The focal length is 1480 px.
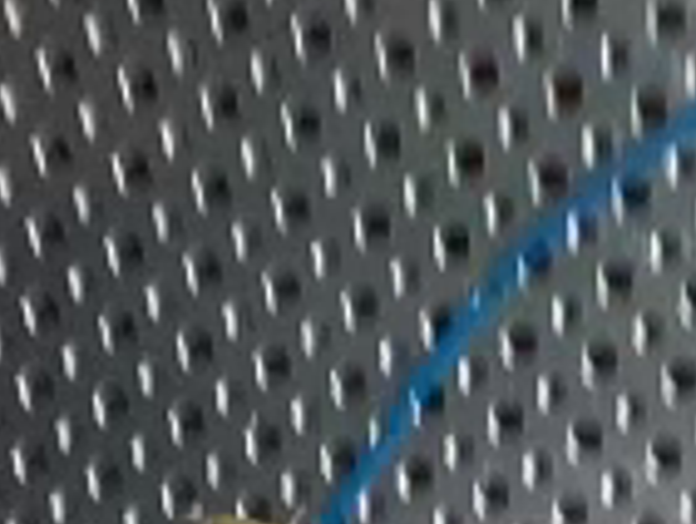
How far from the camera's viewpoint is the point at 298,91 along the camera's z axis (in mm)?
356

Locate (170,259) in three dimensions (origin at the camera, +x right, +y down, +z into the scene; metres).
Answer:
(-0.043, 0.000, 0.375)

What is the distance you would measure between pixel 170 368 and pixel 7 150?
2.55 inches

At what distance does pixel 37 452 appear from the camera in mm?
402

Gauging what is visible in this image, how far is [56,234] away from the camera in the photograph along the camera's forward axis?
15.17 inches

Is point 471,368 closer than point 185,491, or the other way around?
point 471,368

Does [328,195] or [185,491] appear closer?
[328,195]

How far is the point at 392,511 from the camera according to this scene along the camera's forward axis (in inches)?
14.77

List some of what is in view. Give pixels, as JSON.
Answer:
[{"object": "cable", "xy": [639, 165]}]

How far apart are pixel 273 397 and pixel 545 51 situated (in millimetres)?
110

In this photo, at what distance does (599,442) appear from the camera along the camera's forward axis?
35.8cm

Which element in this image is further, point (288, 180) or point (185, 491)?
point (185, 491)

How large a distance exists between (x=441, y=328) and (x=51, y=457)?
110 mm

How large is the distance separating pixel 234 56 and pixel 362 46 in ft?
0.101

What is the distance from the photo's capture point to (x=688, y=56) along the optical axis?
328 millimetres

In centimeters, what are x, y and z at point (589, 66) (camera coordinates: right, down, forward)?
(5.4, -4.4, 33.5)

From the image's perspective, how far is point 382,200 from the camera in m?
0.356

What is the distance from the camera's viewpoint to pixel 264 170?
0.365 metres
